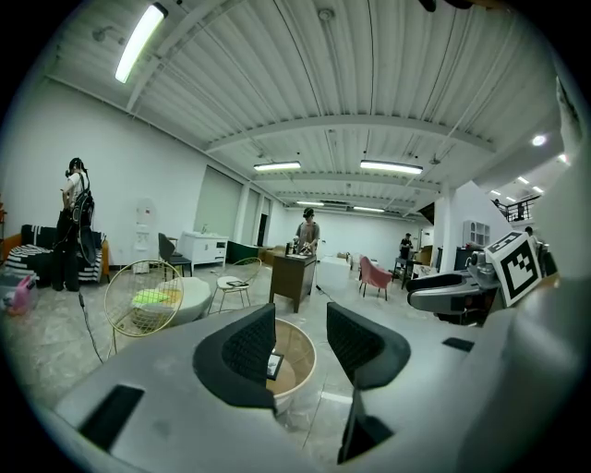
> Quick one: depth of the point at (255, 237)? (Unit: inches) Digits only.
195.3
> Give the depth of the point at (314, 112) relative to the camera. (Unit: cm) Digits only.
159.4
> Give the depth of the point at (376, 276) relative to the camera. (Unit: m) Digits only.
2.560
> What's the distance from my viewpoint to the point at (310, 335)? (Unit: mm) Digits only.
1311
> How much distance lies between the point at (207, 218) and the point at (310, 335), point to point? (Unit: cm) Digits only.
351.1
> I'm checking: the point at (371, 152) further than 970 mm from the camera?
yes
